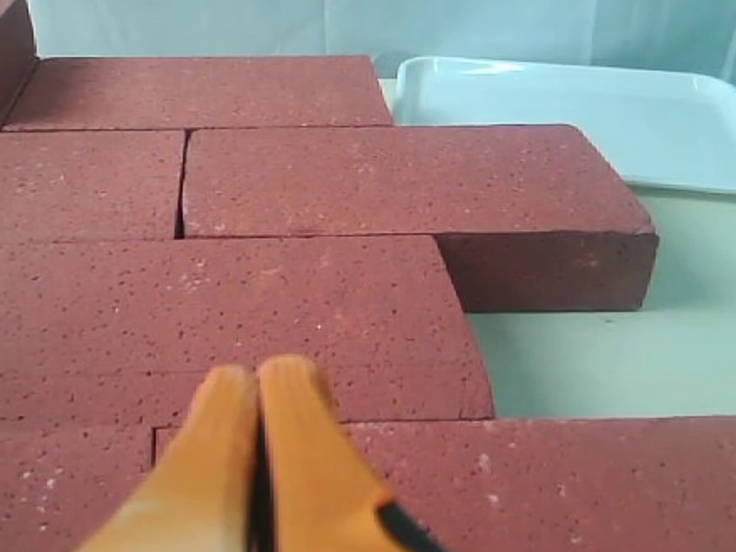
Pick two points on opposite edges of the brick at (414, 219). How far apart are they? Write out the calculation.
Real size ≈ 23.2 cm
Endpoints: (185, 222), (648, 217)
Size in the image = √((648 − 185)² + (222 − 217)²) = 463 px
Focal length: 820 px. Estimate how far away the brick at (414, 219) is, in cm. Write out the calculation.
Distance from the camera = focal length × real size / size in the image = 820 × 23.2 / 463 = 41.1 cm
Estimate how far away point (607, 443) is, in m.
0.284
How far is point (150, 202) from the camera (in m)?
0.424
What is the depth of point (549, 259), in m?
0.412
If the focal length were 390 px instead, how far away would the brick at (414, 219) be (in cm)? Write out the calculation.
Distance from the camera = focal length × real size / size in the image = 390 × 23.2 / 463 = 19.5 cm
